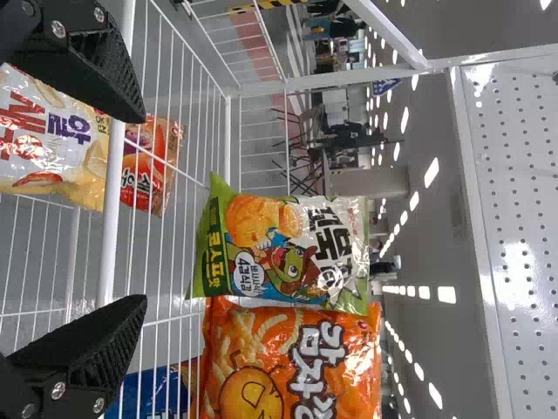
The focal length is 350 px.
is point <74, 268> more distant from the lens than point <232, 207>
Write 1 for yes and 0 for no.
1
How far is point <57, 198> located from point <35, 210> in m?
0.037
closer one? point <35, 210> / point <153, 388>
point <153, 388>
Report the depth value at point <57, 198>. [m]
0.537
